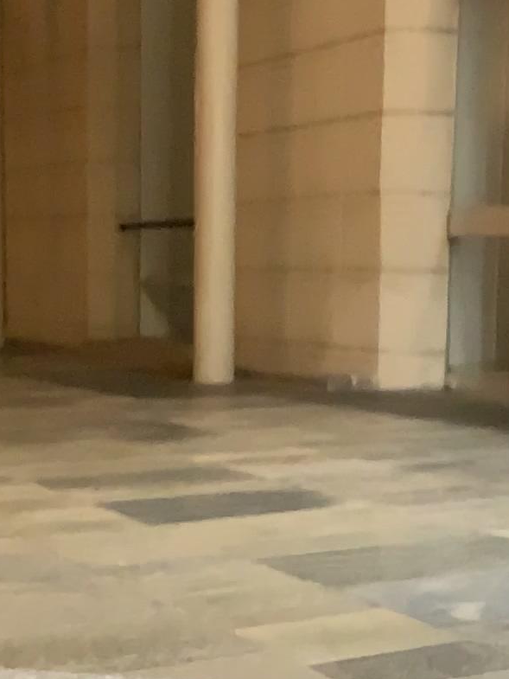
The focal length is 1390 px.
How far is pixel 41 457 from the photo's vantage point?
395 cm

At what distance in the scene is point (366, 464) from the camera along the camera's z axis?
3.89m

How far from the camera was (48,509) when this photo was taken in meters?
3.14

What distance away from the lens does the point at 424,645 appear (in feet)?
6.74

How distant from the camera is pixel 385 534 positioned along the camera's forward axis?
114 inches
